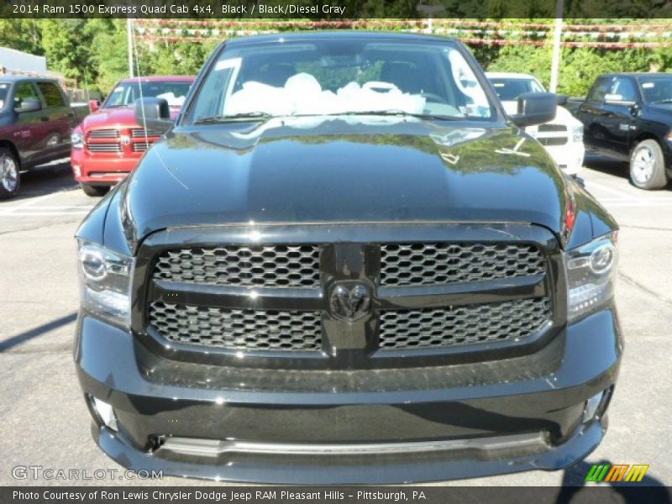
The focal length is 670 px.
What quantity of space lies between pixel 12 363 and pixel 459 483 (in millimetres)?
2657

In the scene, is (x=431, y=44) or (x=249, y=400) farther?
(x=431, y=44)

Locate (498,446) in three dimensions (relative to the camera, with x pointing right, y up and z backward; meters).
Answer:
(0.51, -0.61, -2.09)

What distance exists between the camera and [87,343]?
220cm

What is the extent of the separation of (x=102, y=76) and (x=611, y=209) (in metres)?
50.3

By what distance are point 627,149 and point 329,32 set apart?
7.97m

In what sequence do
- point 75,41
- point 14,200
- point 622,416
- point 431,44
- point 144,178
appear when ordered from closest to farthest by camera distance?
1. point 144,178
2. point 622,416
3. point 431,44
4. point 14,200
5. point 75,41

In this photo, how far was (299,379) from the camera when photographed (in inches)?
80.4

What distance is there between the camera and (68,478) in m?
2.74

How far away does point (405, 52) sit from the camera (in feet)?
12.7

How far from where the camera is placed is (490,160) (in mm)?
2486

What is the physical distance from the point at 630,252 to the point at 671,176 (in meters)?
4.00

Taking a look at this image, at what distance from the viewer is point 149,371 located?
2.07m

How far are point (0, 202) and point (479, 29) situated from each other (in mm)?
25996

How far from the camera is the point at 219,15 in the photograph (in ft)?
104

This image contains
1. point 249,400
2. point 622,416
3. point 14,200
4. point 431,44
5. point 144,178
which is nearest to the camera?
point 249,400

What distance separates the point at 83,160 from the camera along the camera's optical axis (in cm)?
936

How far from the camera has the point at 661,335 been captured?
4.27 m

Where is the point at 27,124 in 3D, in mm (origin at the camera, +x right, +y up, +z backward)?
(-4788, 1974, -10367)

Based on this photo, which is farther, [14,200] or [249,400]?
[14,200]

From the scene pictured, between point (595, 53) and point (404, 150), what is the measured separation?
98.1 ft

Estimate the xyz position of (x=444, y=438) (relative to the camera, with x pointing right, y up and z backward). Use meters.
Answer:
(0.33, -0.57, -2.05)

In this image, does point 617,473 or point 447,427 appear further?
point 617,473
